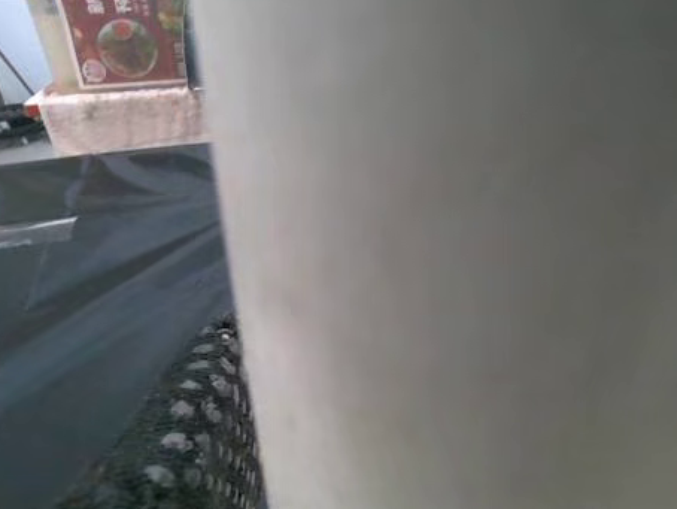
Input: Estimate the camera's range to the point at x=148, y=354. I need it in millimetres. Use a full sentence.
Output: Judging by eye, the point at x=148, y=354 is 380 millimeters from the camera.
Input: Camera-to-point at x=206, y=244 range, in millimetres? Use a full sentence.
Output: From the viewpoint of this photo, the point at x=206, y=244 is 504 millimeters away.
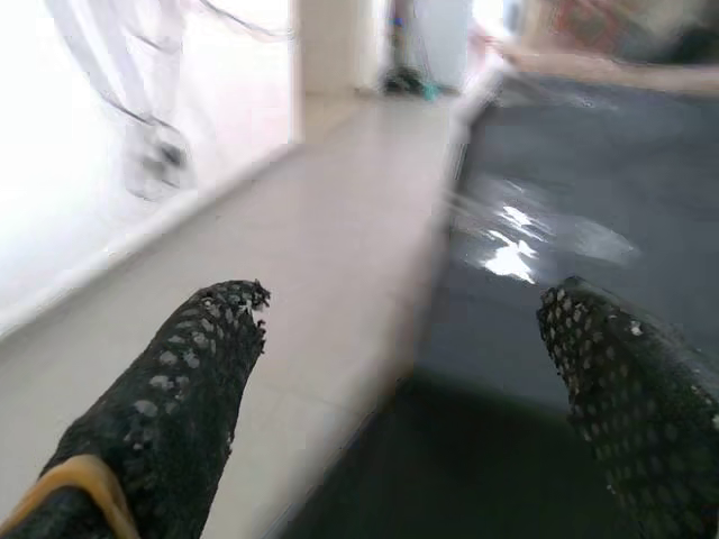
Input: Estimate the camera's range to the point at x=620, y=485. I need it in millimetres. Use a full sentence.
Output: Judging by eye, the point at x=620, y=485 is 72 millimeters from the camera.
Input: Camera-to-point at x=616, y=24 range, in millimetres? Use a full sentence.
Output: From the viewpoint of this photo, the point at x=616, y=24 is 921 millimeters away.
